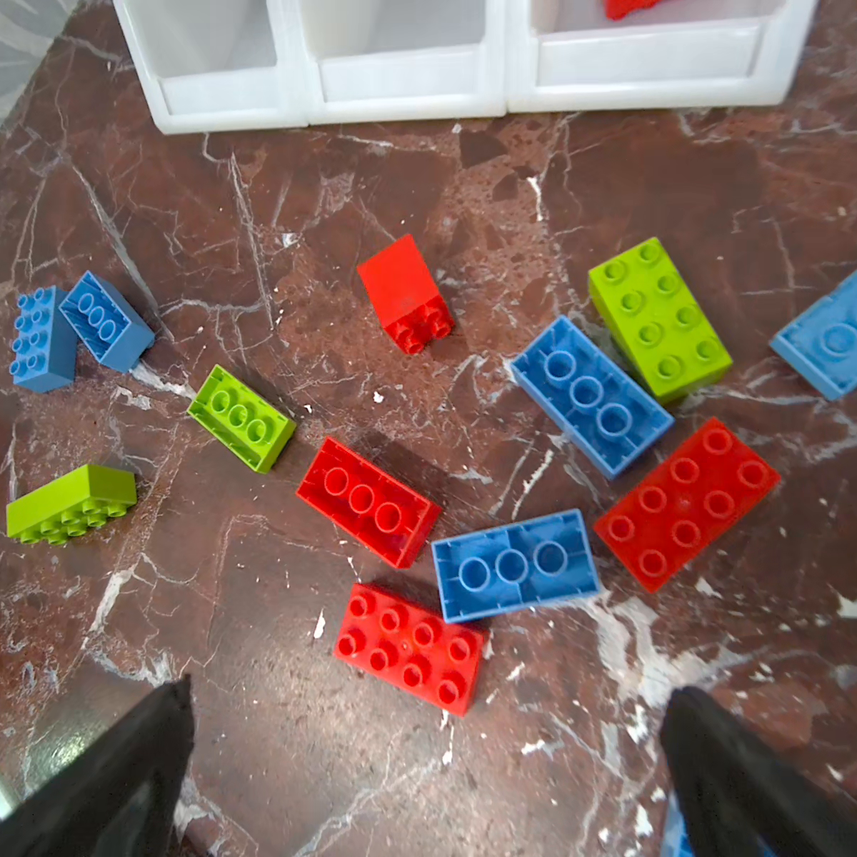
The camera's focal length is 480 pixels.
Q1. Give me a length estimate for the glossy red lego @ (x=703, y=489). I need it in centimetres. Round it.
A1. ~6 centimeters.

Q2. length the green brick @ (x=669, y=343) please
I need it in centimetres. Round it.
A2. ~6 centimeters.

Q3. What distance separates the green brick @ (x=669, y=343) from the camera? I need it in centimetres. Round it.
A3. ~20 centimeters.

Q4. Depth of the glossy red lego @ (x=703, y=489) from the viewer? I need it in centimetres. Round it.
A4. ~19 centimeters.

